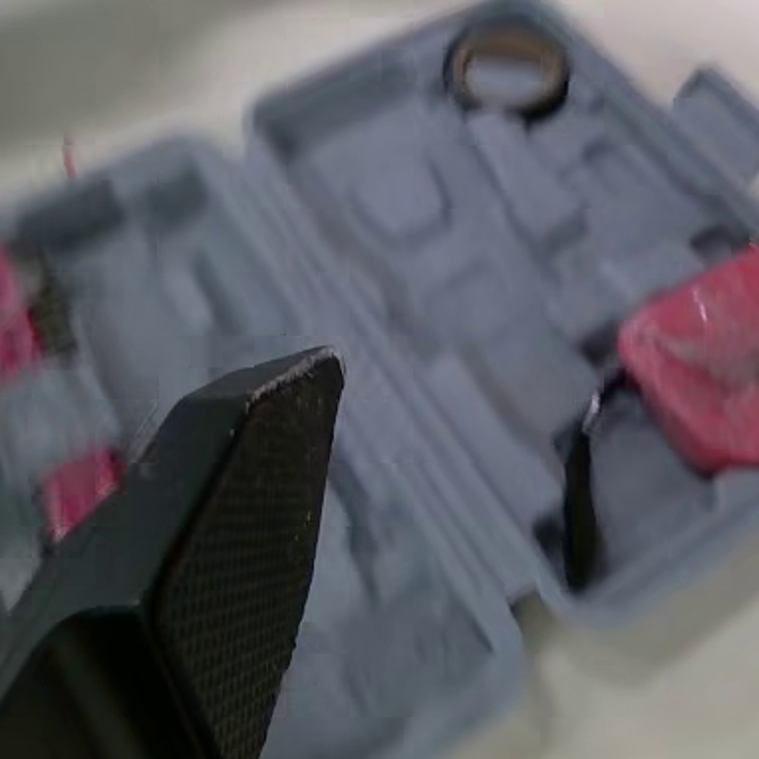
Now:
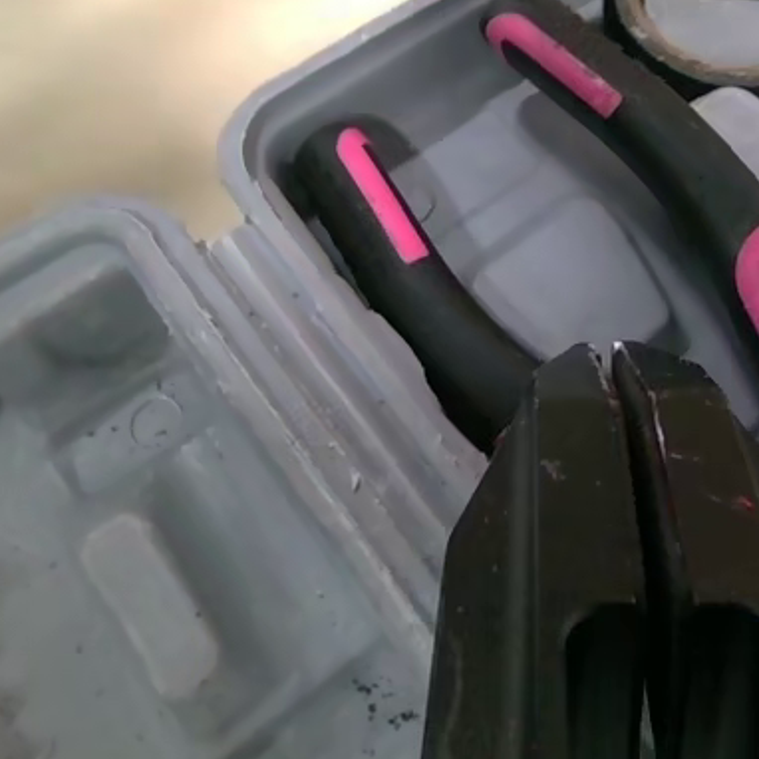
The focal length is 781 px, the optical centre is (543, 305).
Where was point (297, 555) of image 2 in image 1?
[253, 290]
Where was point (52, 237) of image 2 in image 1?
[164, 151]
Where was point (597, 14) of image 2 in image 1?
[441, 82]
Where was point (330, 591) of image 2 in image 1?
[265, 304]
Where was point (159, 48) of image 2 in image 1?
[220, 77]
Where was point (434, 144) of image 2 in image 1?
[348, 135]
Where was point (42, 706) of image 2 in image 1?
[136, 337]
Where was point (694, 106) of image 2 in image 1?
[468, 126]
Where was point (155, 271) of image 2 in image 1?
[208, 168]
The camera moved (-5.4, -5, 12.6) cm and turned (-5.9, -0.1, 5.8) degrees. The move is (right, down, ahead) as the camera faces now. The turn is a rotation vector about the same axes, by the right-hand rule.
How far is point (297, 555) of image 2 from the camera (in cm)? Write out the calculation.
Match in image 1: (253, 290)
Lens distortion: small
With the camera's turn undone = (253, 290) rotated by (5.9, 0.1, -5.8) degrees = (249, 239)
Disparity in y = 239 - 555 = -316 px
Pixels from centre = 239 - 305 = -66 px
Depth = (focal length * move down - pixels from centre * move ahead) / disparity = (781 * (-5) - (-66) * 12.6) / (-316) = (-3905 - (-831.6)) / (-316) = -3073.4 / (-316) = 9.7 cm
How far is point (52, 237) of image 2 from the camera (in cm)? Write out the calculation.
Match in image 1: (164, 151)
Lens distortion: small
With the camera's turn undone = (164, 151) rotated by (5.9, 0.1, -5.8) degrees = (139, 106)
Disparity in y = 106 - 237 = -131 px
Pixels from centre = 106 - 305 = -199 px
Depth = (focal length * move down - pixels from centre * move ahead) / disparity = (781 * (-5) - (-199) * 12.6) / (-131) = (-3905 - (-2507.4)) / (-131) = -1397.6 / (-131) = 10.7 cm
